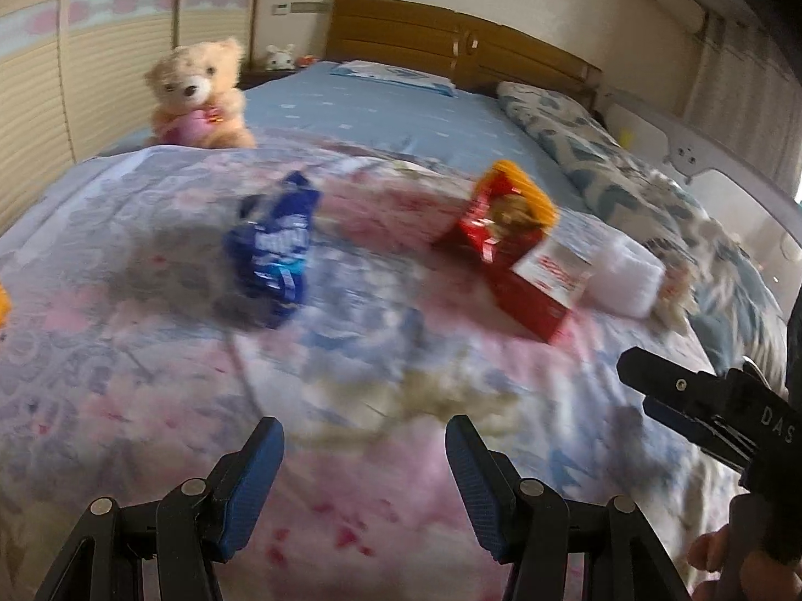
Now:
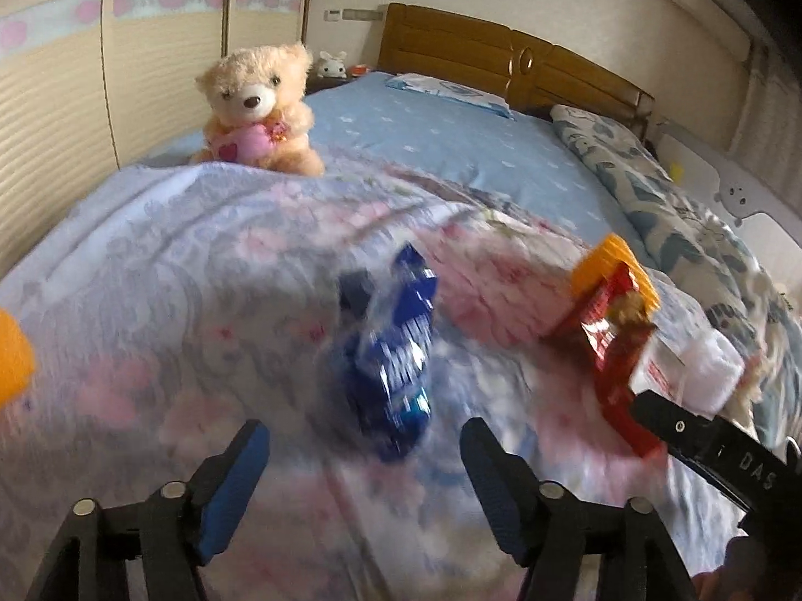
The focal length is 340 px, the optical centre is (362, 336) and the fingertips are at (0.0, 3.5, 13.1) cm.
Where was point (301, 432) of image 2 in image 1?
[209, 314]
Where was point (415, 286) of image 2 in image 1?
[298, 195]
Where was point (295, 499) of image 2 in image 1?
[198, 360]
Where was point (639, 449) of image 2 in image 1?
[540, 333]
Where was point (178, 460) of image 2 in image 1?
[114, 346]
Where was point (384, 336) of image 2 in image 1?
[261, 222]
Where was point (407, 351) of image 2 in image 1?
[279, 232]
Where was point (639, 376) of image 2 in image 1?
[528, 265]
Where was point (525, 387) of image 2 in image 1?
[411, 280]
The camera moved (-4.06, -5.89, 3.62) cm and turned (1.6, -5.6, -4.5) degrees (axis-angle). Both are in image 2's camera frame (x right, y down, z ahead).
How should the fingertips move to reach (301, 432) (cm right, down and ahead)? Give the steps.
Same point in image 1: (209, 314)
Lens distortion: small
With the camera's turn undone = (209, 314) rotated by (-1.6, 5.6, 4.5) degrees = (249, 314)
Shift in y = 314 − 432 = -118 px
Pixels from centre = 314 − 336 = -22 px
Depth = (focal length × move down − pixels from centre × move ahead) / shift = (340 × (-5.89) − (-22) × 3.62) / (-118) = (-2002.6 − (-79.64)) / (-118) = -1922.96 / (-118) = 16.3 cm
Right of the camera ≈ -3.0 cm
Down from the camera ≈ 4.8 cm
Offset = (right, down, depth) − fingertips = (-3.0, 4.8, 16.3) − (0.0, 3.5, 13.1) = (-3.0, 1.3, 3.2) cm
Would closing now pinch that exact spot? no
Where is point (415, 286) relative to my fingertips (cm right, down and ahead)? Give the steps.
Same point in image 1: (298, 195)
Lens distortion: too large to triangulate
Estimated depth ≈ 16.2 cm
Right of the camera = (x − centre x) × depth / focal length = (415 − 362) × 16.2 / 340 = 2.5 cm
Down from the camera = (y − centre y) × depth / focal length = (286 − 336) × 16.2 / 340 = -2.4 cm
Offset = (right, down, depth) − fingertips = (2.5, -2.4, 16.2) − (0.0, 3.5, 13.1) = (2.5, -5.9, 3.1) cm
Would closing now pinch that exact spot? no
